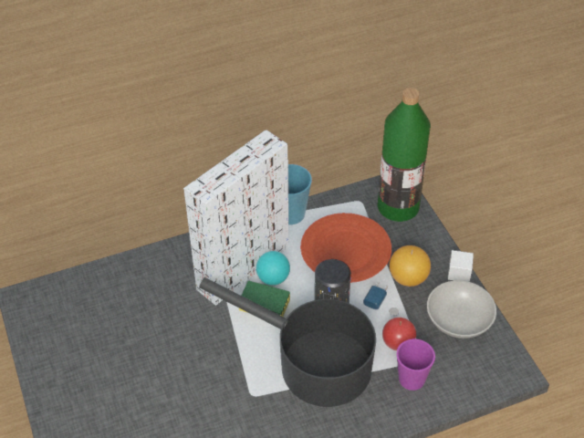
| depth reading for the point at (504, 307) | 3.06 m |
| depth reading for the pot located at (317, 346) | 1.86 m |
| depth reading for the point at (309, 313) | 1.83 m |
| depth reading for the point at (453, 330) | 1.88 m |
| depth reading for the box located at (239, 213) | 1.81 m |
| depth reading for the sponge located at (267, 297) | 1.90 m |
